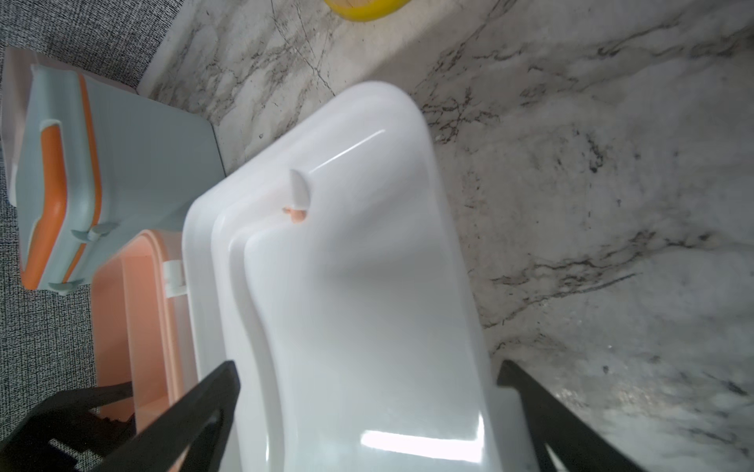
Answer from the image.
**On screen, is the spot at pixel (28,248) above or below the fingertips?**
above

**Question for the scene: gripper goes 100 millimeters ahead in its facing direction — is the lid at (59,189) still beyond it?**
yes

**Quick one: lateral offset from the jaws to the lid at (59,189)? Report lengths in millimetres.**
left: 260 millimeters

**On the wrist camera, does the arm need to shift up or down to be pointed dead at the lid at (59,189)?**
up

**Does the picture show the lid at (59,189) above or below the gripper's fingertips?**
above

